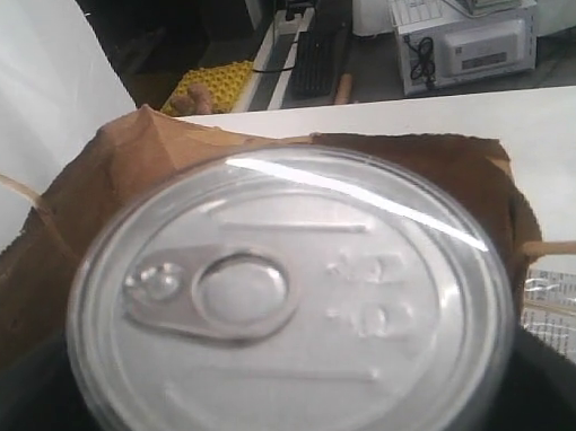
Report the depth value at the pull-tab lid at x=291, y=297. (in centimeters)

9.0 centimetres

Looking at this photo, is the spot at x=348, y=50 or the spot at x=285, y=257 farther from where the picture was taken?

The spot at x=348, y=50

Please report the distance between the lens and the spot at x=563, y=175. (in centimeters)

53.2 centimetres

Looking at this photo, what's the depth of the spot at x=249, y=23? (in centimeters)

225.5 centimetres

